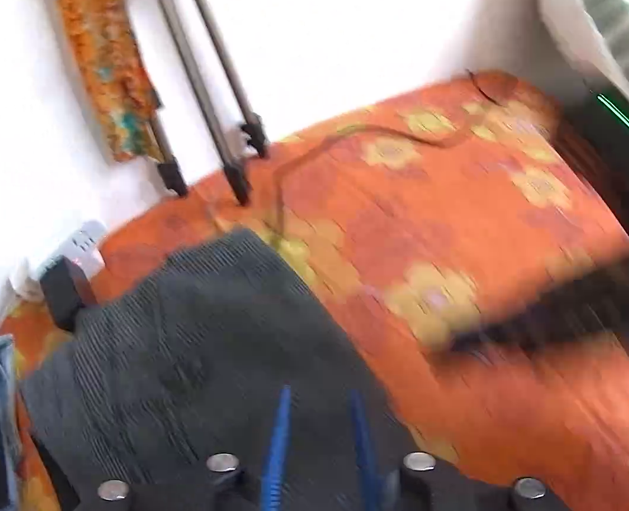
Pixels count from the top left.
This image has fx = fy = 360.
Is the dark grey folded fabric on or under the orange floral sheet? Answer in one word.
On
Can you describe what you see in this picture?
A dark grey folded piece of fabric lies on an orange floral sheet in front of your blue-tipped gripper, with metal poles and a white power strip near a white wall.
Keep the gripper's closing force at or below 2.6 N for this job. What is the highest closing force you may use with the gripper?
The highest closing force I may use is 2.6 N.
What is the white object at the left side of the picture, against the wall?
A power strip
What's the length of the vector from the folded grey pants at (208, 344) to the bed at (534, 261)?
approximately 10.4 in
